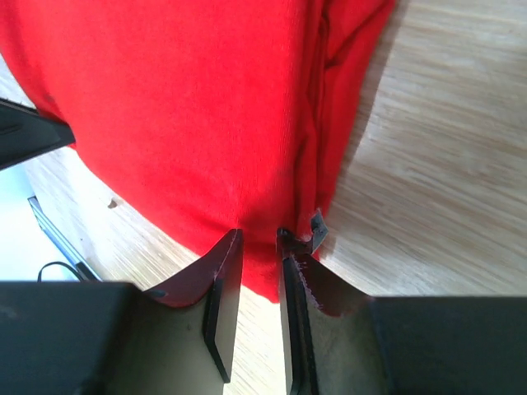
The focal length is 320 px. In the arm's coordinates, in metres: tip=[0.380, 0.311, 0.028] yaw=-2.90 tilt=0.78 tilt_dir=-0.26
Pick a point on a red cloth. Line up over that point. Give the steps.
Red cloth: at (211, 109)
Going straight down, the gripper lands at: (258, 236)
Offset right in the image ≈ -0.026 m
Offset up in the image ≈ 0.054 m
Image right, in the arm's axes = (cos(yaw), sin(yaw)) = (cos(-2.90), sin(-2.90)) = (-0.971, -0.239)
Image up, in the arm's axes = (-sin(yaw), cos(yaw)) = (0.239, -0.971)
Move = offset right × image right + offset up × image up = -0.026 × (-0.971, -0.239) + 0.054 × (0.239, -0.971) = (0.038, -0.046) m
Goal = tip + move = (0.380, 0.311) + (0.038, -0.046) = (0.418, 0.265) m
Distance to move = √(0.038² + (-0.046)²) = 0.060 m
Lined up before the move (within 0.02 m)? 0.060 ≥ 0.02, so no
